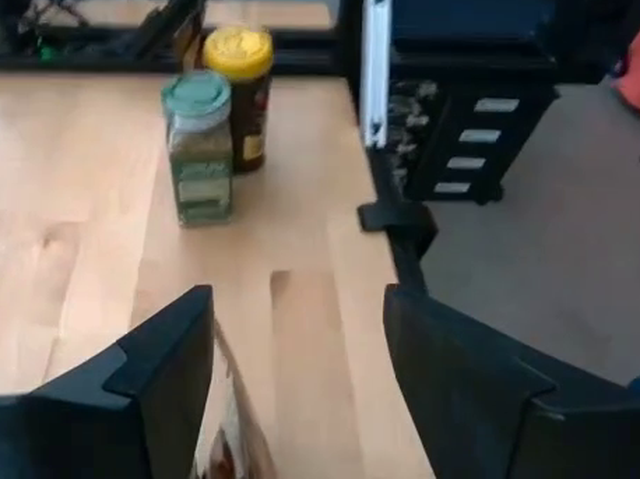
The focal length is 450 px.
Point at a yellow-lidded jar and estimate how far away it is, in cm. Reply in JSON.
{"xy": [239, 53], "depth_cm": 31.4}
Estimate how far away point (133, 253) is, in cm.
33.4
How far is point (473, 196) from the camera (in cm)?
60.6
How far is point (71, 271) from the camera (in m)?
0.322
